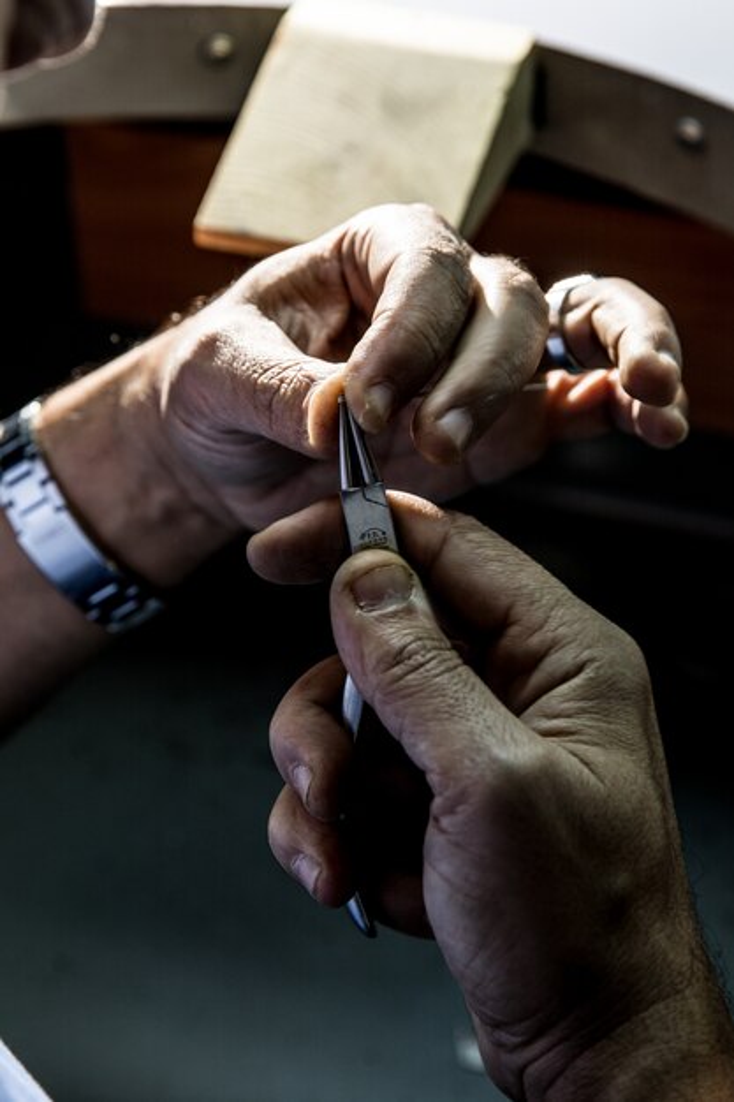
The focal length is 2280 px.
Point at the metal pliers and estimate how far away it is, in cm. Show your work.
Pixel: (361, 534)
Endpoints: (340, 396), (367, 935)
Size in the image = √((367 − 340)² + (935 − 396)²) = 540 px
Actual size ≈ 12.5 cm
Distance from the camera = focal length × actual size ÷ size in the image = 2280 × 12.5 ÷ 540 = 52.8 cm
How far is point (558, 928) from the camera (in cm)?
47.7
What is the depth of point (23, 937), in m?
0.71
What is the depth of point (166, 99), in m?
0.76
